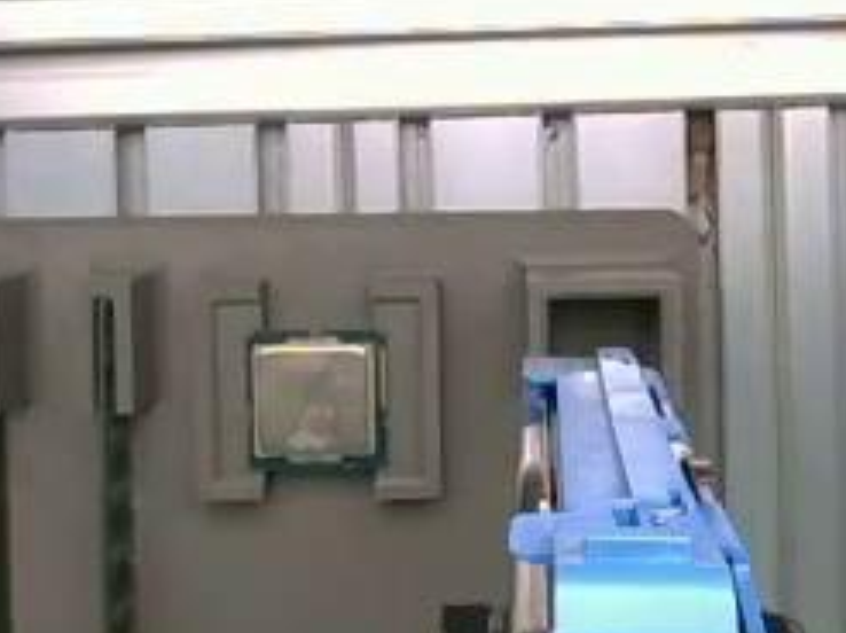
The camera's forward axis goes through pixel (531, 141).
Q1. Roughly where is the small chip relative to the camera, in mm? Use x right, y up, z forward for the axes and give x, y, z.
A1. (-56, -68, 358)

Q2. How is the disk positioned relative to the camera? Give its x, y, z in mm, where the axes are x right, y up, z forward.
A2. (9, -42, 118)

